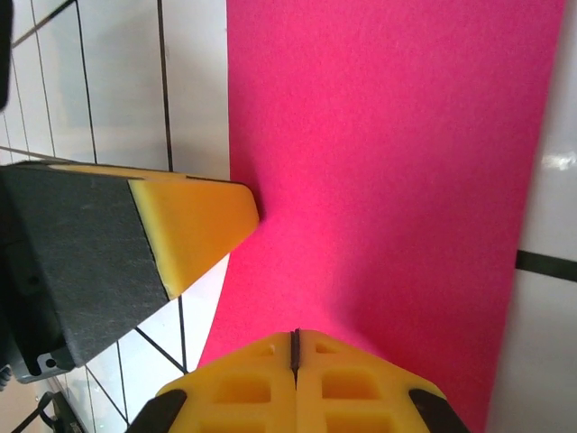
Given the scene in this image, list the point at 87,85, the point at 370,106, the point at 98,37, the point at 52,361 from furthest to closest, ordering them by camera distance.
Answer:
the point at 87,85
the point at 98,37
the point at 52,361
the point at 370,106

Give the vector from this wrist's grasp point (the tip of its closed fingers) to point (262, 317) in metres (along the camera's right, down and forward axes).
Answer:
(-0.012, 0.002, 0.040)

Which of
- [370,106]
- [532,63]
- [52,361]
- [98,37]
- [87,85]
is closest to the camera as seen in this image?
[532,63]

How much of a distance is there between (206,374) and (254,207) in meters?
0.06

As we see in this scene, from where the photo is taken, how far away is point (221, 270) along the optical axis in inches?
5.84

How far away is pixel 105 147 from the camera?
8.48 inches

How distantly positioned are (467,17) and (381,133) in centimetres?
2.8

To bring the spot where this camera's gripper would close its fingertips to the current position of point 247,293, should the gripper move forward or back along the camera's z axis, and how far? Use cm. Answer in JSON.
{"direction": "forward", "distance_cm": 4.5}

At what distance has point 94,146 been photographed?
0.23 m

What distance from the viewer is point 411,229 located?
0.09 metres

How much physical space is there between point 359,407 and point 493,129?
58mm

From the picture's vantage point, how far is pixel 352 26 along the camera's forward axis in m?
0.09

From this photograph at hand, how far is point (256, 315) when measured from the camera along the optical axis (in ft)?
0.45

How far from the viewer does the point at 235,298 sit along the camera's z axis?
14.4cm

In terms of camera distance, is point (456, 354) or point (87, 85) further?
point (87, 85)

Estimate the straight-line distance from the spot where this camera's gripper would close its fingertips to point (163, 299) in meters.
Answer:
0.04

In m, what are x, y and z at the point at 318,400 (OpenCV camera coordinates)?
(0.005, 0.030, 0.060)

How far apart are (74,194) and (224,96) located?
61 millimetres

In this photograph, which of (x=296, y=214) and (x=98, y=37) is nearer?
(x=296, y=214)

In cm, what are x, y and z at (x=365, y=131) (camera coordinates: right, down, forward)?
(2.0, -2.3, 9.0)

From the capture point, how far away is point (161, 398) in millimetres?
61

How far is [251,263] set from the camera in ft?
0.43

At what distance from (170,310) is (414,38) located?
0.553 ft

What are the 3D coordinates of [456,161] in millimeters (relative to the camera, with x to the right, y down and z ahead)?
(36, -13, 76)

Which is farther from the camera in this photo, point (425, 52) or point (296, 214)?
point (296, 214)

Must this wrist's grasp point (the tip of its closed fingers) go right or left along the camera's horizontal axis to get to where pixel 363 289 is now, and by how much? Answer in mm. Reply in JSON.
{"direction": "right", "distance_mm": 19}

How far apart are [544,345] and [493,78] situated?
0.05 m
